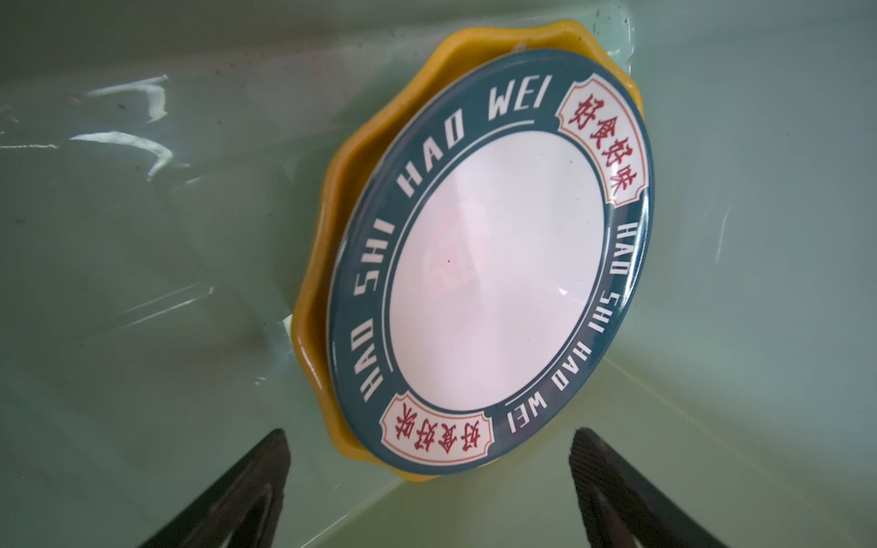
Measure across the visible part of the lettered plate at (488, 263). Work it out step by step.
Real span ~ 16.7 cm
Edge pixels: (396, 467), (582, 56)
Span in the image = sqrt((582 - 396)**2 + (467 - 56)**2) = 451 px
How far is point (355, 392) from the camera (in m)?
0.110
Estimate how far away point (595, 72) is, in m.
0.115
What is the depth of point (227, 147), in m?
0.094
